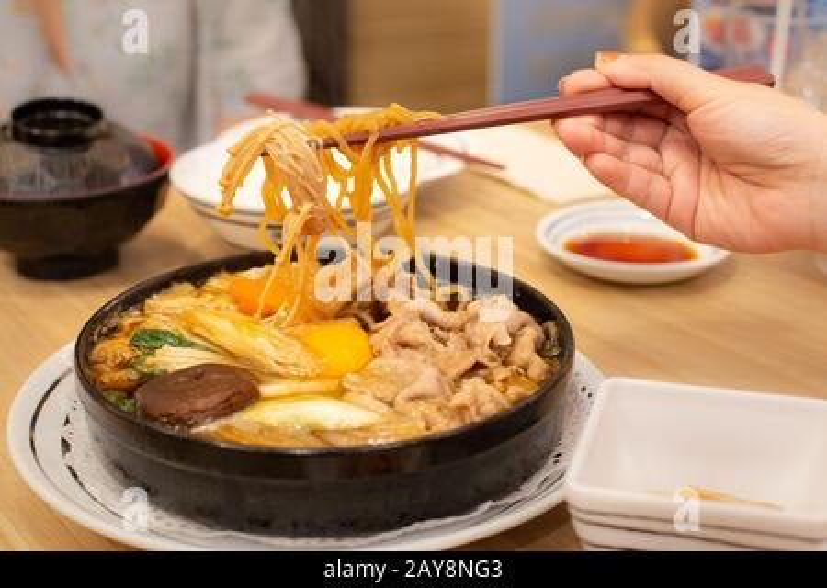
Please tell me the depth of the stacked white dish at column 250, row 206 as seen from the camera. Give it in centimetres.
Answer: 87.7 cm
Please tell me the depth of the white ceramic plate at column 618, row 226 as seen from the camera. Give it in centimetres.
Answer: 93.9 cm
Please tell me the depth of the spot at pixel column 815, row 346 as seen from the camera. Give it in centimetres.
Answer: 81.2 cm
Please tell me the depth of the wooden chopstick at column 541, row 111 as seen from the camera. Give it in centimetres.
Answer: 73.0 cm
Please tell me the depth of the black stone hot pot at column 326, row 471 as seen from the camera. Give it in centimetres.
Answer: 62.0 cm
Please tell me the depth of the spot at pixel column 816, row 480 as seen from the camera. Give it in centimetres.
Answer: 65.0 cm
